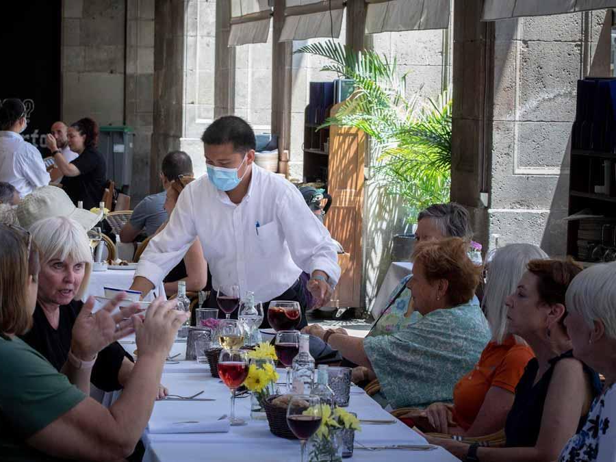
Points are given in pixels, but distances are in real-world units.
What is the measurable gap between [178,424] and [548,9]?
414 centimetres

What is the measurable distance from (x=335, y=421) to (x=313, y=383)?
0.40 metres

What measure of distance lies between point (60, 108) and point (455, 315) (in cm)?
1792

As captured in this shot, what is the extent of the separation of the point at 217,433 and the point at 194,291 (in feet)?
9.73

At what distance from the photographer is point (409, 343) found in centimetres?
367

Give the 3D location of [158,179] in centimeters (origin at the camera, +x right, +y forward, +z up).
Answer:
(-238, 1707, 82)

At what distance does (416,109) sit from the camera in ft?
31.2

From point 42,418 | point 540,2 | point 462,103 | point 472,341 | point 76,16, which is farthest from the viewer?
point 76,16

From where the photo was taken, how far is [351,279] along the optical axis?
939 centimetres

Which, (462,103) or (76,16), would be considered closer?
(462,103)

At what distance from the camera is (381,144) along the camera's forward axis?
9.11 metres

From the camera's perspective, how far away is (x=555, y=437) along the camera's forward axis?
282cm

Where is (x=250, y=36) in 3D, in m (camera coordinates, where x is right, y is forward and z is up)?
(-0.71, 13.10, 2.37)

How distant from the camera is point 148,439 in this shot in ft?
9.22

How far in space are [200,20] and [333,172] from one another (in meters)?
7.44

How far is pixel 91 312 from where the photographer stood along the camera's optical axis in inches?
109

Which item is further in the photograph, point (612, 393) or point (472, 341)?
point (472, 341)

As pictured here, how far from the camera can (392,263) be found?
7571 mm

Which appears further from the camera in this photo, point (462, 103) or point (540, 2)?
point (462, 103)

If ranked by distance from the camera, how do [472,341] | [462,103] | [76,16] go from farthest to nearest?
[76,16], [462,103], [472,341]

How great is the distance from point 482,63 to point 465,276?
12.3 feet

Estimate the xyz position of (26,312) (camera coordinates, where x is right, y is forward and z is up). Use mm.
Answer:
(-620, 2355, -179)

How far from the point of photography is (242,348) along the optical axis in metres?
3.48
